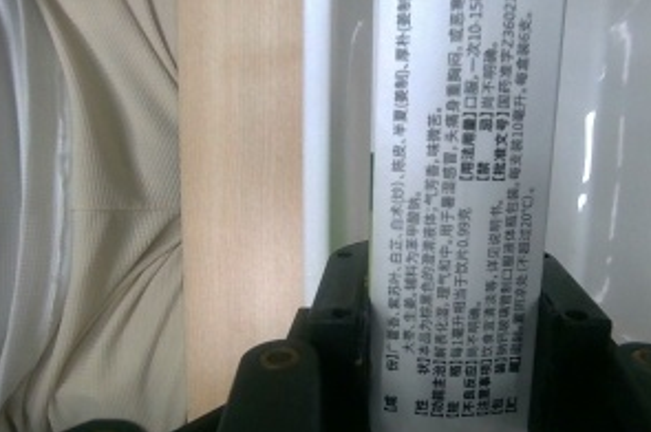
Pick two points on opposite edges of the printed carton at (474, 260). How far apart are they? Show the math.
Physical span: about 2.9 cm
Endpoints: (369, 257), (544, 262)
Span in the image = sqrt((544 - 369)^2 + (262 - 257)^2) = 175 px
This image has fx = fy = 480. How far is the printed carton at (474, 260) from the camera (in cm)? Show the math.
Distance from the camera = focal length * physical span / span in the image = 480 * 2.9 / 175 = 8.0 cm
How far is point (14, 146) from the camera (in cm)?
27.2
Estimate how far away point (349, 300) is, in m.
0.084
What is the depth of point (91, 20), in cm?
28.8
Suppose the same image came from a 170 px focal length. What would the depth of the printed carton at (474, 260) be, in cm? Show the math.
Distance from the camera = focal length * physical span / span in the image = 170 * 2.9 / 175 = 2.8 cm
